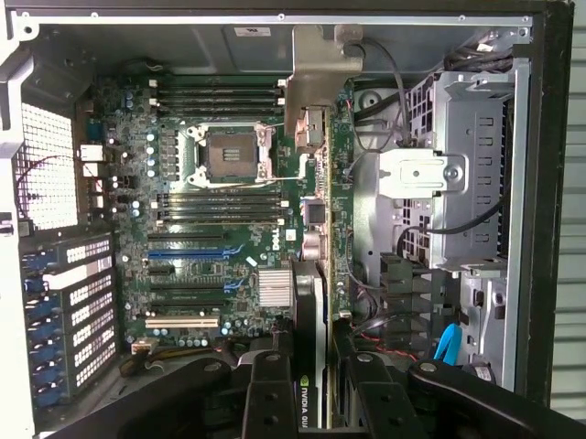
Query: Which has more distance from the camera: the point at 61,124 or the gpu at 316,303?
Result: Probably the point at 61,124.
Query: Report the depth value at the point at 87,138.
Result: I'd say 40 centimeters.
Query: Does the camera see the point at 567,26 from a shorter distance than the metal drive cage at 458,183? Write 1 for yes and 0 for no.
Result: 1
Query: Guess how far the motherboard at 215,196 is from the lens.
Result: 42 centimeters from the camera.
